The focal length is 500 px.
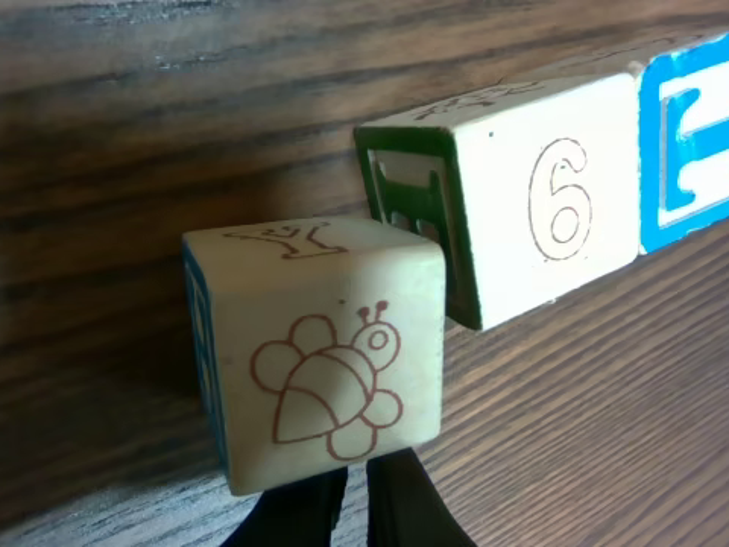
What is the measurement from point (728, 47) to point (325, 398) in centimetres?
7.9

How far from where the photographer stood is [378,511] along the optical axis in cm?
6.5

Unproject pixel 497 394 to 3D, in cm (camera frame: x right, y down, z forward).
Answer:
(3.1, 2.9, 11.9)

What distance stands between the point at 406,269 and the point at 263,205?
0.107 ft

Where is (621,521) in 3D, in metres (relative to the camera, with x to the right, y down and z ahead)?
(0.081, 0.078, 0.158)

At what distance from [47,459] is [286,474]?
0.150ft

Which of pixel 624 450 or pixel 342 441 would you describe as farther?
pixel 624 450

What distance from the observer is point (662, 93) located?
0.074 meters

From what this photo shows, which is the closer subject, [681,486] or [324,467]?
[324,467]

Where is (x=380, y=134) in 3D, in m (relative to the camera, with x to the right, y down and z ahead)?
(0.002, -0.022, 0.079)

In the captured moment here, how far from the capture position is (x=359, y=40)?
0.083m

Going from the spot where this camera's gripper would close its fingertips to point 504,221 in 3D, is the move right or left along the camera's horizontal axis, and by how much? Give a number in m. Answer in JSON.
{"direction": "right", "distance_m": 0.025}

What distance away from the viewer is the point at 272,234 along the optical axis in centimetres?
7.4

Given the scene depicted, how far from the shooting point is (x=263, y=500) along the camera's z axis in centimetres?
6.5

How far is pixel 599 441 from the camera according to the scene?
14.1 cm

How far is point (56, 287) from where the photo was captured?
0.073 m

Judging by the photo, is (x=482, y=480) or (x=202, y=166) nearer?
(x=202, y=166)

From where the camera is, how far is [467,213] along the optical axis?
0.215 feet

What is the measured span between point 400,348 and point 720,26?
11.7 cm

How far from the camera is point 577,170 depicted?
2.80 inches

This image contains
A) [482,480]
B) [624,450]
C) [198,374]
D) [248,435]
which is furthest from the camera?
[624,450]

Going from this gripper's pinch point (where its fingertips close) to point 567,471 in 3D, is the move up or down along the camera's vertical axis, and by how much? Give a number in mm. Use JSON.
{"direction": "down", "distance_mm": 21}

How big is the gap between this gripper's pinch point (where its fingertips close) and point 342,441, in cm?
3.2

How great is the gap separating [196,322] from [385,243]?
0.101 feet

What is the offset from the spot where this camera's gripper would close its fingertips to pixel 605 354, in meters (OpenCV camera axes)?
(0.069, -0.013, 0.037)

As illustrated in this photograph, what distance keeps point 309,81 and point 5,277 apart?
0.056 m

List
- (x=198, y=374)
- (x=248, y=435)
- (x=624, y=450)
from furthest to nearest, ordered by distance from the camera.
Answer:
1. (x=624, y=450)
2. (x=198, y=374)
3. (x=248, y=435)
